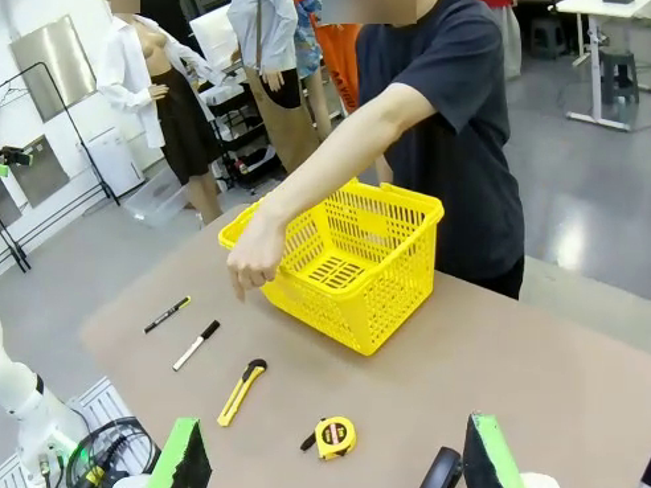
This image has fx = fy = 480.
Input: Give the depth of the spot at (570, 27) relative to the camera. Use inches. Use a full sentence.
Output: The depth of the spot at (570, 27) is 164.4 in.
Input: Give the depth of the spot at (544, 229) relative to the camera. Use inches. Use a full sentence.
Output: The depth of the spot at (544, 229) is 90.9 in.
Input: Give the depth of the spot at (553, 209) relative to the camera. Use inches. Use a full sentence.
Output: The depth of the spot at (553, 209) is 95.1 in.
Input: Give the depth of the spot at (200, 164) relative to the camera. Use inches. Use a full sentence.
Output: The depth of the spot at (200, 164) is 99.7 in.
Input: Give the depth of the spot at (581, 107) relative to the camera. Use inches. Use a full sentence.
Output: The depth of the spot at (581, 107) is 129.0 in.
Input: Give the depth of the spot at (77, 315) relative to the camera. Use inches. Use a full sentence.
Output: The depth of the spot at (77, 315) is 111.0 in.
